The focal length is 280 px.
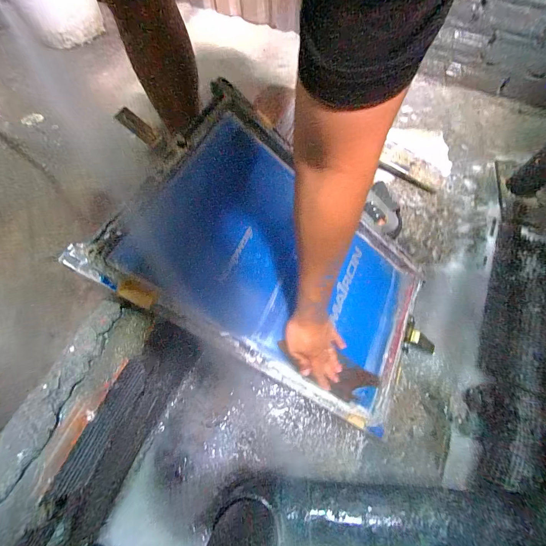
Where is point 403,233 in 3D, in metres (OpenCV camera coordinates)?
(0.366, -0.110, 0.785)

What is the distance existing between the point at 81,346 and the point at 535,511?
809mm

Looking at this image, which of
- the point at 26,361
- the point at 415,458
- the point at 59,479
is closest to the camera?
the point at 59,479

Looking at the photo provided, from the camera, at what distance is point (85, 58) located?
1.105 metres

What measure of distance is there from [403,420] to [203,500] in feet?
1.397

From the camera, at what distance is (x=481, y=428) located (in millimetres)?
585

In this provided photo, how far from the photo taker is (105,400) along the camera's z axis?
1.201ft

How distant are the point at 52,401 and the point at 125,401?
8.9 centimetres

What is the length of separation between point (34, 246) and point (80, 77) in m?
0.779

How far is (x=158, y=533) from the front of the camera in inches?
19.49

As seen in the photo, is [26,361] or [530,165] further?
[530,165]

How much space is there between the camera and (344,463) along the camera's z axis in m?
0.554

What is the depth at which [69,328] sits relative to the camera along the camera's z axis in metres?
0.667

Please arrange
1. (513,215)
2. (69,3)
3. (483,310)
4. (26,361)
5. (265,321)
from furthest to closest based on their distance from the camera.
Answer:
(69,3) → (513,215) → (483,310) → (26,361) → (265,321)

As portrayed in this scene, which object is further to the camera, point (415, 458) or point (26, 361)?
point (26, 361)

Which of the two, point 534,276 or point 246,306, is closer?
point 246,306

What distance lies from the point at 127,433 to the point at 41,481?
130mm

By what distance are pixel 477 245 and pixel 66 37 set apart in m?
1.593

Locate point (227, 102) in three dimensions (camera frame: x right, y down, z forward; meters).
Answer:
(-0.080, -0.299, 0.492)

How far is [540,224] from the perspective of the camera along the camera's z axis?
0.825 meters

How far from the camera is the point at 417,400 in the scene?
609mm

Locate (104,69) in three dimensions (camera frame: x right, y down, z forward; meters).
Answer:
(-0.691, -0.832, 1.147)

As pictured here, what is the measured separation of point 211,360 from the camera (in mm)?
616
